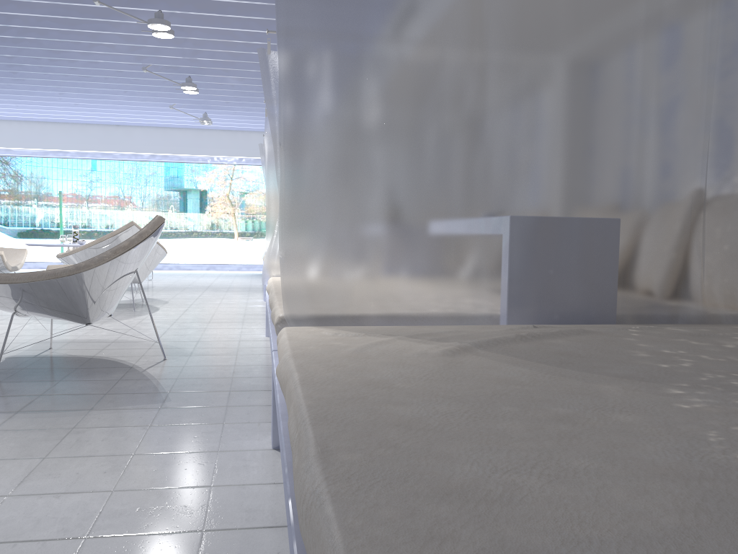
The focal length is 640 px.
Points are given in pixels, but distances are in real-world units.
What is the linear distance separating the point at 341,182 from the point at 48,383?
5.57 ft

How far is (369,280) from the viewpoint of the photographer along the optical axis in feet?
6.81

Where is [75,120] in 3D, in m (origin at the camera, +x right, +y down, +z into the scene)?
(-4.88, -2.59, 10.62)

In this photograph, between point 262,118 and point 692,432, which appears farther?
point 262,118

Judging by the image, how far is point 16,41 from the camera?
6.27m

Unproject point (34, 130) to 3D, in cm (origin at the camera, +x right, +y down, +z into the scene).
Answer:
(-553, -242, 1056)

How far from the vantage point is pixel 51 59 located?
22.9ft

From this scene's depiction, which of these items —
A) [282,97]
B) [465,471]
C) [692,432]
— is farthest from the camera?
[282,97]

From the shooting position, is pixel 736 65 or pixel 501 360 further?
pixel 736 65

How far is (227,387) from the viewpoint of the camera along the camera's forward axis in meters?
2.80

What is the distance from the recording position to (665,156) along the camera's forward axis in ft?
7.24

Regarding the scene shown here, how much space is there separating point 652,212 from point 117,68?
650cm

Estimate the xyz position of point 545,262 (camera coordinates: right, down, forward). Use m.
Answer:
(0.60, -0.05, 2.17)

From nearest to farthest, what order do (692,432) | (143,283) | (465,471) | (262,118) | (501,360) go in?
1. (465,471)
2. (692,432)
3. (501,360)
4. (143,283)
5. (262,118)

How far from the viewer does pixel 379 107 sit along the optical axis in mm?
2046

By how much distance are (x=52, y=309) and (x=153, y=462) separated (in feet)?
4.91

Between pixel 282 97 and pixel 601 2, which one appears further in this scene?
pixel 601 2

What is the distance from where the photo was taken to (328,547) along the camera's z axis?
575mm

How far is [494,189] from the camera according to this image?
7.05 feet

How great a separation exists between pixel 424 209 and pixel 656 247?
0.85m

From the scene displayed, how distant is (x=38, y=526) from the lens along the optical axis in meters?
1.45

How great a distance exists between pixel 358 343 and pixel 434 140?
0.82m

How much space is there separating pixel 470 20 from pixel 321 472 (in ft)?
5.70
